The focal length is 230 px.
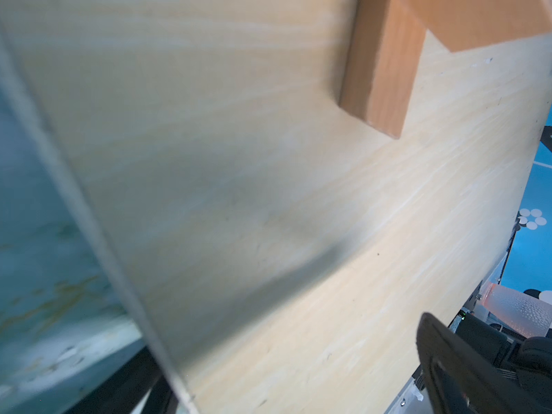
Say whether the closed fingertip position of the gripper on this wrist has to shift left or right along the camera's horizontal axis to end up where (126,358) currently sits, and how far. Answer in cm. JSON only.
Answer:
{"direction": "left", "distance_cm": 6.2}

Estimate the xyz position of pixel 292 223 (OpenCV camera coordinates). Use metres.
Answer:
(0.007, 0.006, 0.088)

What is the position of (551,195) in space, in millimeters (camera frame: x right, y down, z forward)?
(549, -19, 402)

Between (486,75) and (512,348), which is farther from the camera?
(512,348)

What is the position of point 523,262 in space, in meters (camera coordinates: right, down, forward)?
(0.575, 0.121, 0.483)

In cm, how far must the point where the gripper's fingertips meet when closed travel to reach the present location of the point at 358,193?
5.7

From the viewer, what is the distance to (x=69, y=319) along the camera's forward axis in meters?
0.08

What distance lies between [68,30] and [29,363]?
0.08 metres

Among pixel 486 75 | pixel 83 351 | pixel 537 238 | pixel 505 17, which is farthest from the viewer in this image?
pixel 537 238

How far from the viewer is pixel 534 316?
15.57 inches

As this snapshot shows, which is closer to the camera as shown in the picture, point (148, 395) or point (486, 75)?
point (148, 395)

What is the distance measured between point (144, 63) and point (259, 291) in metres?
0.08

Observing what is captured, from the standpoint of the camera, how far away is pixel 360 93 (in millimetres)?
70

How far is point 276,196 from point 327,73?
0.133 feet

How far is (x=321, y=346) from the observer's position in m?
0.13

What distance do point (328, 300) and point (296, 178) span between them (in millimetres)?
69

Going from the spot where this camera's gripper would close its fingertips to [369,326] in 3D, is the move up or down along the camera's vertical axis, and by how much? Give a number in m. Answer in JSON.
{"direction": "down", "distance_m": 0.028}

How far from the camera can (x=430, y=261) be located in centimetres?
17.7

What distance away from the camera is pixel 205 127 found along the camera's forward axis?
60 millimetres

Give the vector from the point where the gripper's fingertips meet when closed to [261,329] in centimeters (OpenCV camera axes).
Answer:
(-1.7, 0.5, 0.9)

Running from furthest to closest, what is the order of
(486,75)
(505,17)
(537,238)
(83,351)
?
(537,238)
(486,75)
(83,351)
(505,17)

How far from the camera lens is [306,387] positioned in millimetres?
132

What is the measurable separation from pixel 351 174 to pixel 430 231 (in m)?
0.11

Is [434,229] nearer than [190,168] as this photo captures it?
No

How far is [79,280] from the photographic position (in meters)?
0.07

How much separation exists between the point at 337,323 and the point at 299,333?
24mm

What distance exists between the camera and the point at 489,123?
15.7cm
